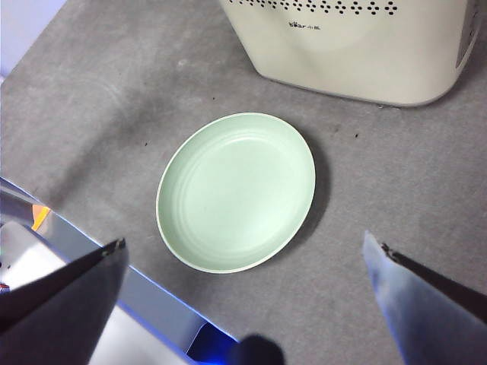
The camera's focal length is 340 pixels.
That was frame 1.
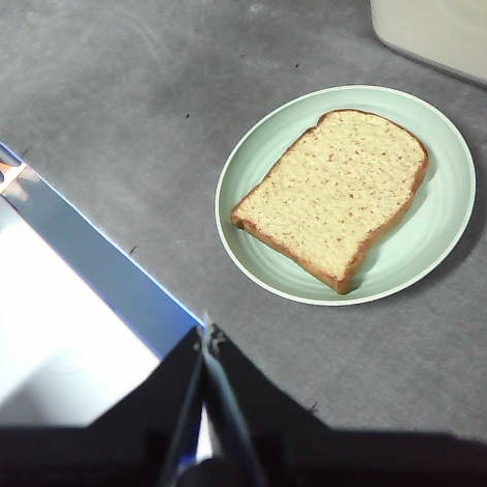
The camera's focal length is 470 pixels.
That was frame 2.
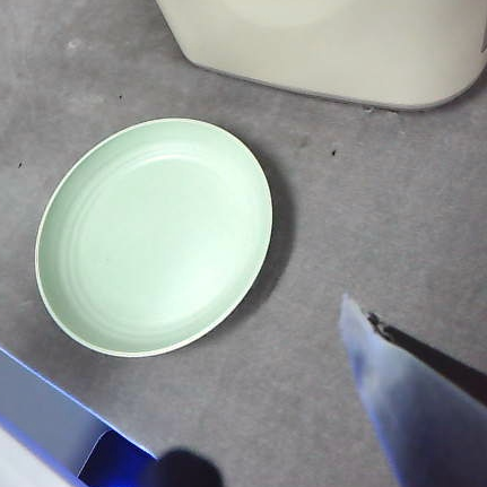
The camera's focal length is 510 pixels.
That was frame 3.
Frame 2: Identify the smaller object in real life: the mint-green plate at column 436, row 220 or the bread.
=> bread
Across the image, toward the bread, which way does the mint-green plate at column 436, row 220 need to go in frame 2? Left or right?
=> left
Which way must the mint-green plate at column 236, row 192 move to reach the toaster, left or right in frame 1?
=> right
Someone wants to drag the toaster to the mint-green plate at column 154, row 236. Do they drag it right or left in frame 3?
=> left
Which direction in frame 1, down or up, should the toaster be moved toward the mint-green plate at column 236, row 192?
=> down
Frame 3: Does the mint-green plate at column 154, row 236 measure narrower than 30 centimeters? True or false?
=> true
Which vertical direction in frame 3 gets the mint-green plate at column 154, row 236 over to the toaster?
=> up
